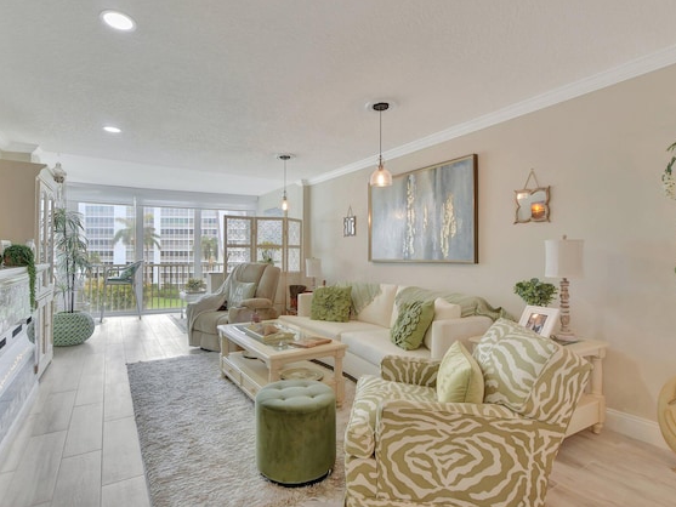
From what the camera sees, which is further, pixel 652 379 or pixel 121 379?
pixel 121 379

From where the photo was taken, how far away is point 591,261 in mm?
2679

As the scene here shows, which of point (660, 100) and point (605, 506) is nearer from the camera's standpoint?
point (605, 506)

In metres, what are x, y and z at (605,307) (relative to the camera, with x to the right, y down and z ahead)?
(1.87, 0.38, 2.62)

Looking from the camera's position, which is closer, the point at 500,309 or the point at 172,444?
the point at 172,444

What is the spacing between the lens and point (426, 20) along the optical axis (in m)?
1.94

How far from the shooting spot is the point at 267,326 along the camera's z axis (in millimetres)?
3349

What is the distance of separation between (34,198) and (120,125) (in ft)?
3.37

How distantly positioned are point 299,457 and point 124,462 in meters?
1.08

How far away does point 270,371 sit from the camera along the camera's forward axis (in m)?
2.60

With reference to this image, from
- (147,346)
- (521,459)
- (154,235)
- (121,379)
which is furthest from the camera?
(154,235)

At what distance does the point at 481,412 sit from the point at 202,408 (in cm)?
215

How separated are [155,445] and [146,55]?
2.45 metres

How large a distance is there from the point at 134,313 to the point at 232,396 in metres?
4.94

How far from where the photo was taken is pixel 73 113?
10.5 ft

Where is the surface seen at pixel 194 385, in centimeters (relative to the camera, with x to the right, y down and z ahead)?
(-130, 119, 324)

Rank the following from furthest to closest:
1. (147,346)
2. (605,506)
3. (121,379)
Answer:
(147,346) > (121,379) > (605,506)

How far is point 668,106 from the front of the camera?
2.35 meters

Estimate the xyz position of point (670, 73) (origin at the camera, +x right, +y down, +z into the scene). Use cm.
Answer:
(207, -112, 234)

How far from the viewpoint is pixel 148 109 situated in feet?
10.2

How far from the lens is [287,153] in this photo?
15.0ft

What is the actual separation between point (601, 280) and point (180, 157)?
15.3ft

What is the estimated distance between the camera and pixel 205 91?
277 centimetres
